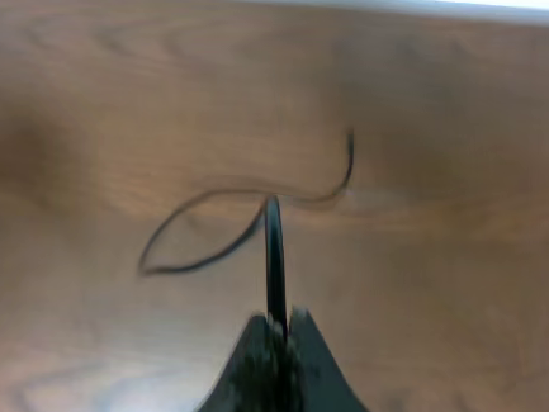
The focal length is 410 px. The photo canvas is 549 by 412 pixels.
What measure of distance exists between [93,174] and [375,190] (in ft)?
1.20

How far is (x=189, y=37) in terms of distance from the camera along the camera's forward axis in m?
0.58

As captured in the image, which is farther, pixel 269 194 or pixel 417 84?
pixel 417 84

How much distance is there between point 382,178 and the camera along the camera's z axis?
1.769 feet

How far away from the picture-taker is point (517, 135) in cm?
56.2

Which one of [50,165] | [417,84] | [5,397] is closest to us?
[5,397]

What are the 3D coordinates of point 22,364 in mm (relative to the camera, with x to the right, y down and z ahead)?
(-290, 182, 468)

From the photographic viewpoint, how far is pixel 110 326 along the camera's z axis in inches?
18.98

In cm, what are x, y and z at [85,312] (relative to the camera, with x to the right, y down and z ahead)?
(-22.4, 12.6, 48.5)

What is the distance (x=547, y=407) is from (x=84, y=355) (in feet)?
1.76

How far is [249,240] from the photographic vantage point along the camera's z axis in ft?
1.68

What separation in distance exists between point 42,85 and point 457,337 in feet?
2.06

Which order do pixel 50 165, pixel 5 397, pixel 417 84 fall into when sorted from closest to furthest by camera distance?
pixel 5 397
pixel 50 165
pixel 417 84

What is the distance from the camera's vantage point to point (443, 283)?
509 mm

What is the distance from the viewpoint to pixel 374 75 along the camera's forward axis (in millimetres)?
577

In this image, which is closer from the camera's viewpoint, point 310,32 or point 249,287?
point 249,287

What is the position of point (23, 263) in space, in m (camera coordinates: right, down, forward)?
(-0.306, 0.069, 0.496)

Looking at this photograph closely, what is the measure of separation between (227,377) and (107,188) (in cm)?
50.4

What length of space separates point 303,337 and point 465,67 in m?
0.62

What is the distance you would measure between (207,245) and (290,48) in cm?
30.2

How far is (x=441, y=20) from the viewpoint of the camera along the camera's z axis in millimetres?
604

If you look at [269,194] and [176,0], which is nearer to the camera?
[269,194]

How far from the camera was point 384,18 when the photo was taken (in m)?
0.60
